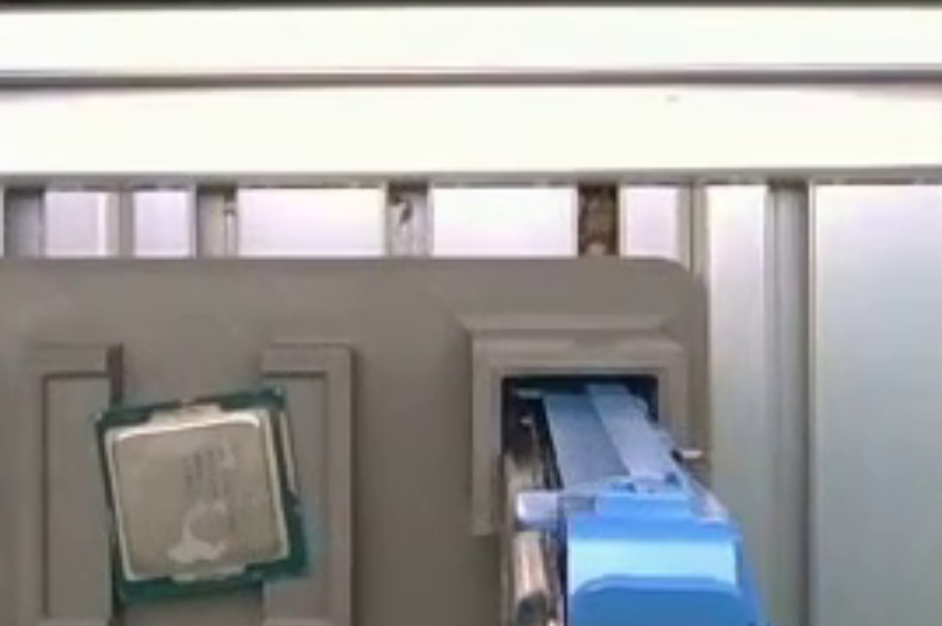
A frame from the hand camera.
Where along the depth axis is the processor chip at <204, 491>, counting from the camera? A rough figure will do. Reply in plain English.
Maybe 27 cm.
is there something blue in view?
Yes, there's a blue plastic-looking part at the lower right.
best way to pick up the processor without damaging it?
Hold it by its edges and keep off the contacts on the underside.
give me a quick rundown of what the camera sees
A grey holder with raised ledges sits in front of pale metal rails and panels. A square processor with a green border lies slightly rotated on the left, and a blue part reaches in at the lower right over a rectangular recess.
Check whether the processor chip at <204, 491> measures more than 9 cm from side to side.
No
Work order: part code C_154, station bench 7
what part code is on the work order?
C_154
